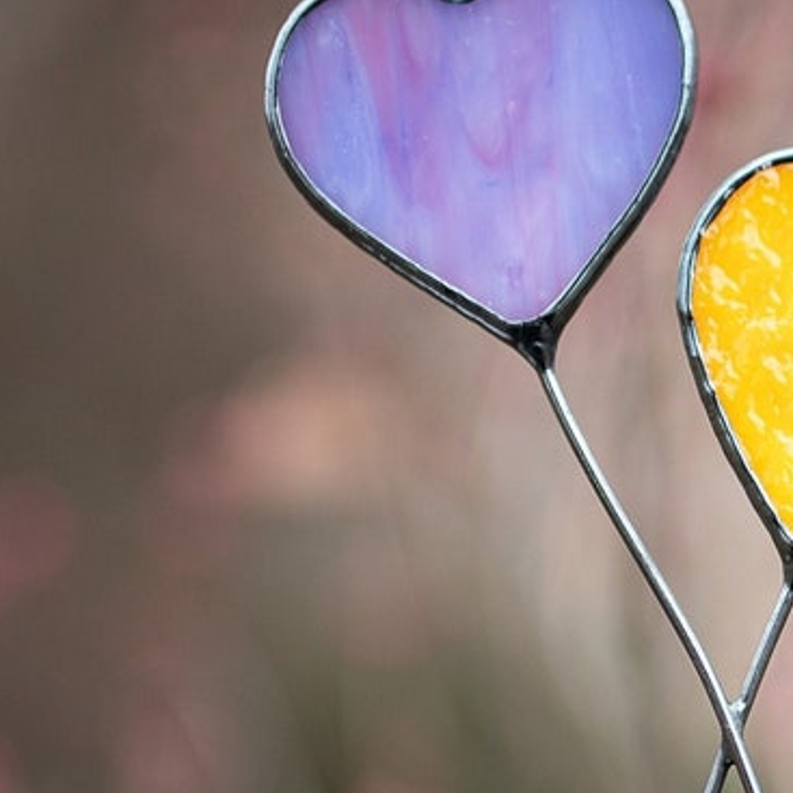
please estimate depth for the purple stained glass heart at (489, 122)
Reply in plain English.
Along the camera's viewing axis, the purple stained glass heart at (489, 122) is 38.5cm out.
